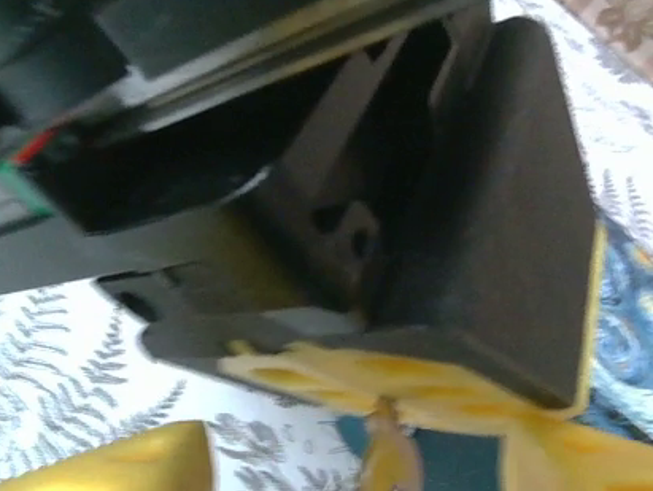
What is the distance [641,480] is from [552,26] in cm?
51.0

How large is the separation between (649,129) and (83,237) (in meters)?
0.506

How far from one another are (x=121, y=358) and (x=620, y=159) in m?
0.365

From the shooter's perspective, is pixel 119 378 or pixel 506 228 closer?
pixel 506 228

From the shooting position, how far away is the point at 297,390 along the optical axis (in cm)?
9.6

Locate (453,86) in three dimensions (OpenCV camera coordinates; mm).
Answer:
(16, -20, 75)

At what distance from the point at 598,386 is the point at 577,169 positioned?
0.533 ft

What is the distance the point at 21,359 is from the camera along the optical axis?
0.239 m

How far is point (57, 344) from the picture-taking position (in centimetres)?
24.6

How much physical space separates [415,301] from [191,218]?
0.075ft

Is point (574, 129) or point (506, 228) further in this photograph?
point (574, 129)

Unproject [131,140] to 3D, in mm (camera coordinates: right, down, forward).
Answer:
(-20, -11, 62)

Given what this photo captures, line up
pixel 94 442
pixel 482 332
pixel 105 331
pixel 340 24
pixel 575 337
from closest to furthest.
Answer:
1. pixel 340 24
2. pixel 482 332
3. pixel 575 337
4. pixel 94 442
5. pixel 105 331

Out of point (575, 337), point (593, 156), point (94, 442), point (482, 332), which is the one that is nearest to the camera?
point (482, 332)

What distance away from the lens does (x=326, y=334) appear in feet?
0.212

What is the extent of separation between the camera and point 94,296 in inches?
10.26

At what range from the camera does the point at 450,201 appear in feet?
0.222

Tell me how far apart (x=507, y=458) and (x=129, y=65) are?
78mm

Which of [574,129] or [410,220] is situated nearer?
[410,220]

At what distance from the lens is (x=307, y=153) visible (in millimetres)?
53

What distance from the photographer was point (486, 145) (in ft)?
0.237

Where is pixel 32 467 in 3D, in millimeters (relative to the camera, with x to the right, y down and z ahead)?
(-102, 77, 223)

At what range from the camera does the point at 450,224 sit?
65mm
